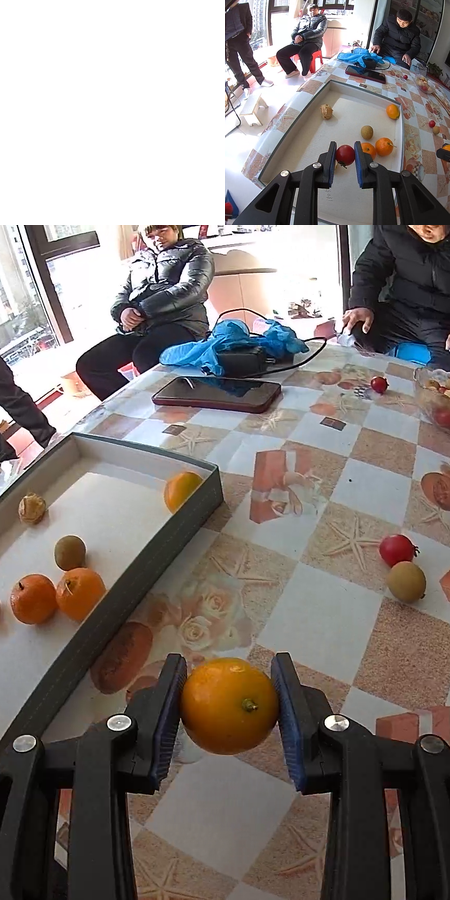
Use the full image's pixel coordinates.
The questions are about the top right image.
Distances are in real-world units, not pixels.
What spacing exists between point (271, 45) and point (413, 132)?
2.19 m

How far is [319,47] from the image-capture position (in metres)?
1.25

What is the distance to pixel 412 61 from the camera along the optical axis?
49.56 inches

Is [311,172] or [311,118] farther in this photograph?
[311,118]

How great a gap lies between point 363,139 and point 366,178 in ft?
0.48

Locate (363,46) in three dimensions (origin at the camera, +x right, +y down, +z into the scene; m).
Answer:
(0.320, -0.866, 1.185)

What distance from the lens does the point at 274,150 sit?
146 mm

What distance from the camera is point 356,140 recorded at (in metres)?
0.20

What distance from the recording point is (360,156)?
3.43 inches

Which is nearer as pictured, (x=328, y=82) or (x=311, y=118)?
(x=311, y=118)

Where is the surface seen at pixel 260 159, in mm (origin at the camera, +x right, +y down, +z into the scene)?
(-154, 88, 155)

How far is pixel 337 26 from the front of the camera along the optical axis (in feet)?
4.15

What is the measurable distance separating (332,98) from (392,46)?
1.21 metres

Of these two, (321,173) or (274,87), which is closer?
(321,173)

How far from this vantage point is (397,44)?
3.026ft

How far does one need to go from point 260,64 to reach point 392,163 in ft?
6.84

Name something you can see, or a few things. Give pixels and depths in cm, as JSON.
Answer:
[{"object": "red fruit", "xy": [345, 155], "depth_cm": 9.8}, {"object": "white tray", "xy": [305, 110], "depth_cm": 21.4}]

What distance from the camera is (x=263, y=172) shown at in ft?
0.39
